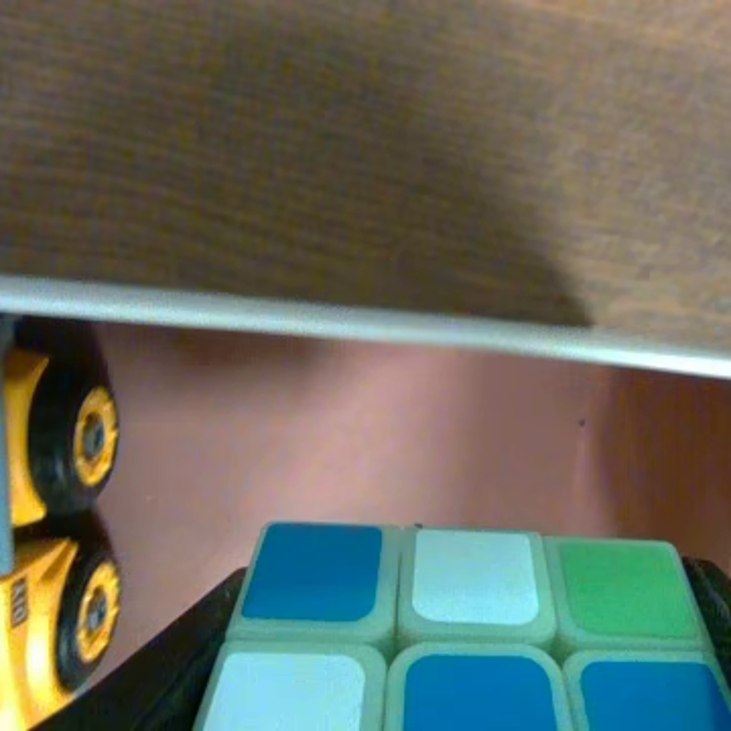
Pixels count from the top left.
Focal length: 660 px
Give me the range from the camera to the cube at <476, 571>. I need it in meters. Its depth is about 0.082 meters.
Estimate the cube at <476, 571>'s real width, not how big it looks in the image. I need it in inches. It measures about 0.7 inches.
